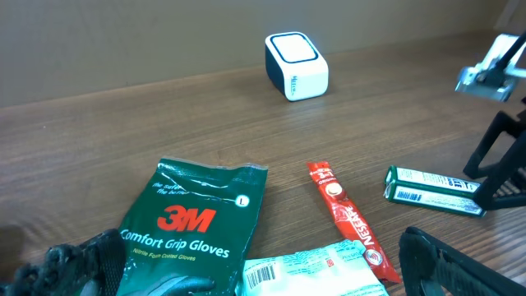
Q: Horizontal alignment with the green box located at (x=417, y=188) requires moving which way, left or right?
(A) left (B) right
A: B
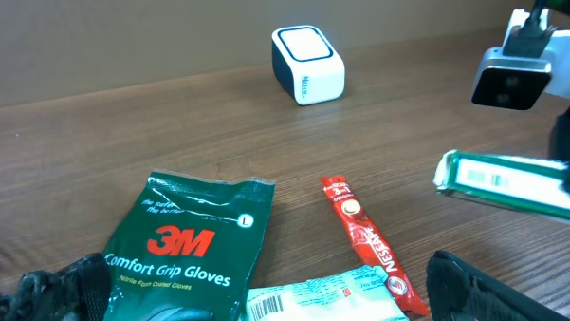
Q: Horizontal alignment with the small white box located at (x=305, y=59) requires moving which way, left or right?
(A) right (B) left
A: A
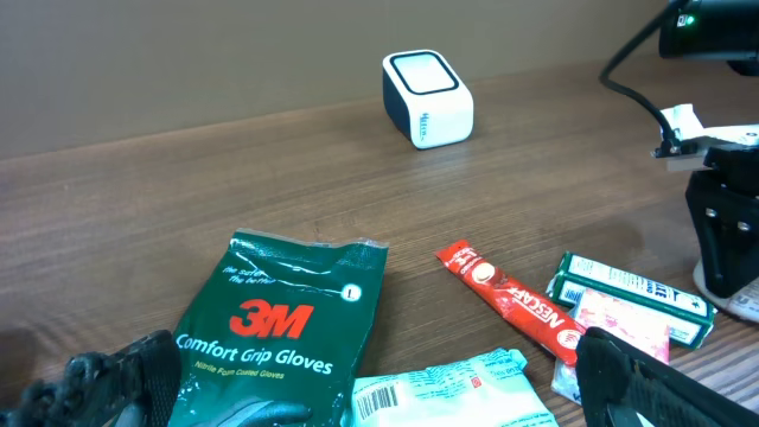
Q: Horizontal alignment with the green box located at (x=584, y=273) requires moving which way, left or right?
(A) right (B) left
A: A
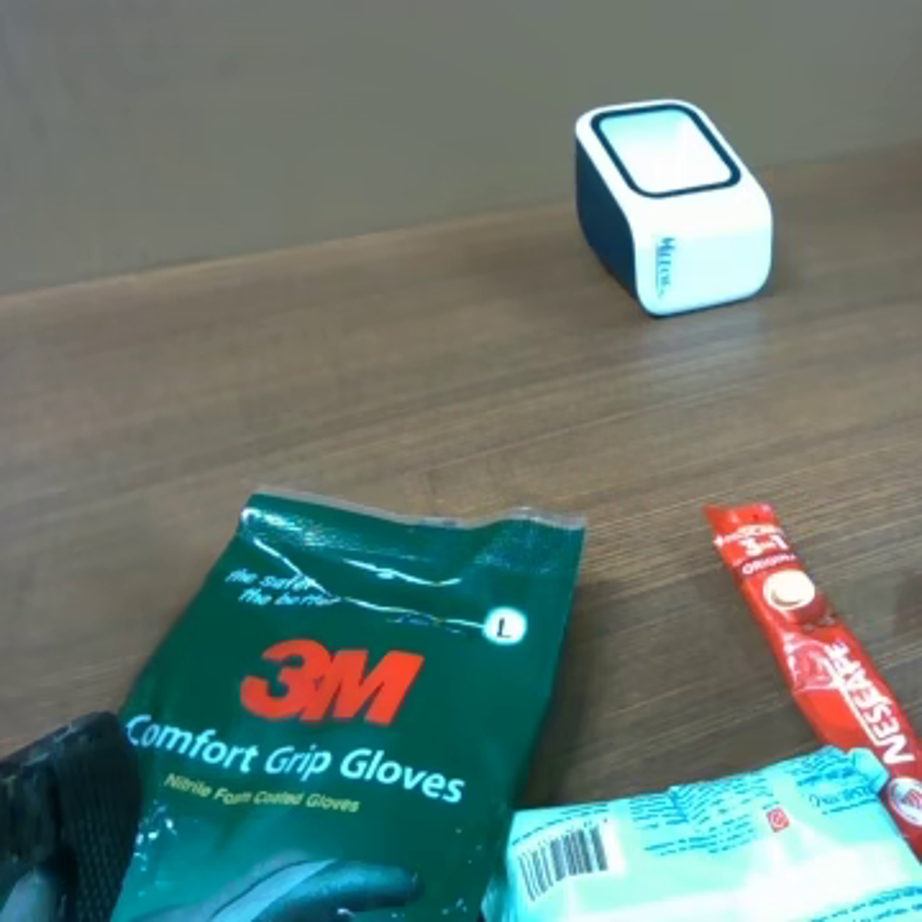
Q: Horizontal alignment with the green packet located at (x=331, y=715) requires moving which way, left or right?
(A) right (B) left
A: B
